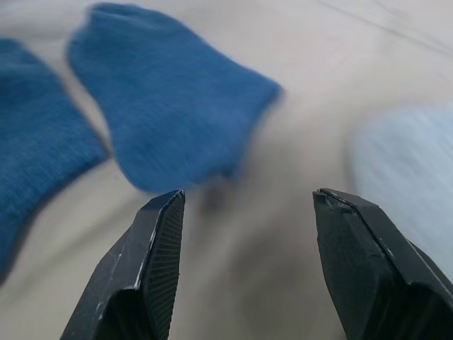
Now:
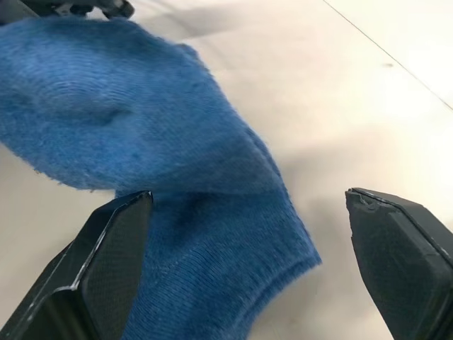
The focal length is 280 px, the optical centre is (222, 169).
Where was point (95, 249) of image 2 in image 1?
on the gripper
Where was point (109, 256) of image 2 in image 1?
on the gripper
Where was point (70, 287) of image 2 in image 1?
on the gripper
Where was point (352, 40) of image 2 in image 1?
out of view
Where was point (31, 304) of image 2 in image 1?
on the gripper
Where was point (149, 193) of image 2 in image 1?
on the gripper
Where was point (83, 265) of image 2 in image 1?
on the gripper
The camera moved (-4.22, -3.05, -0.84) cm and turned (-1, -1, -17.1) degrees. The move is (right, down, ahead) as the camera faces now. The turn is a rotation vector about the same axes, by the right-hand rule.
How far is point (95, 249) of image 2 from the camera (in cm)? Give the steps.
Same point in image 1: it moves with the camera, so can't triangulate
Depth by eye ≈ 6.3 cm
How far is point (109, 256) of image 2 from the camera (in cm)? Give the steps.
Same point in image 1: it moves with the camera, so can't triangulate
Depth by eye ≈ 6.7 cm
